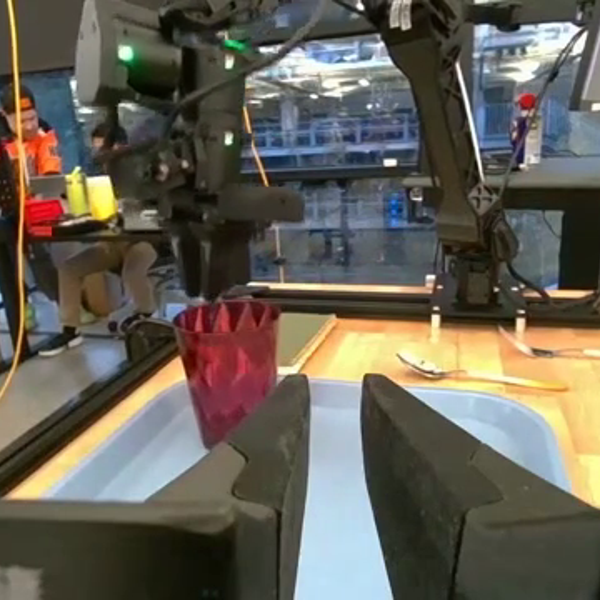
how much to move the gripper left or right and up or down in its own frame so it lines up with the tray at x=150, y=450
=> left: 124 mm / down: 219 mm
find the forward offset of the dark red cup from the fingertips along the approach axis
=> 296 mm
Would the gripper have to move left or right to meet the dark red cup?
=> left
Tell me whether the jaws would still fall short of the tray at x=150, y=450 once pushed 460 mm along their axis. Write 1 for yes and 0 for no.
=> 0
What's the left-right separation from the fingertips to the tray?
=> left: 124 mm
